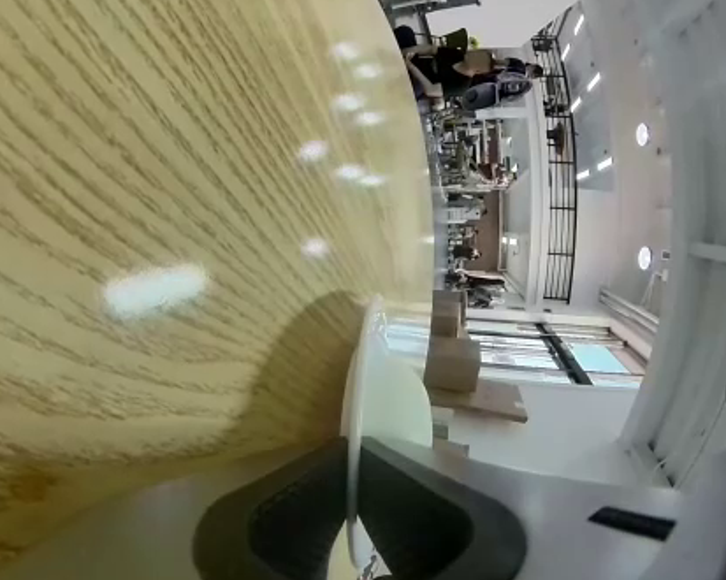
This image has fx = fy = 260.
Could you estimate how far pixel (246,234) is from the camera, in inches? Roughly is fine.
3in.

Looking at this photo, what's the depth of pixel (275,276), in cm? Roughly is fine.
9cm.

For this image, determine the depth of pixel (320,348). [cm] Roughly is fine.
12cm.

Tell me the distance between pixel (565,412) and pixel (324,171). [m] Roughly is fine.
3.38m.

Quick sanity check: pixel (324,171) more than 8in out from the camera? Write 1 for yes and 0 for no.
0

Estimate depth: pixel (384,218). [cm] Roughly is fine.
20cm.

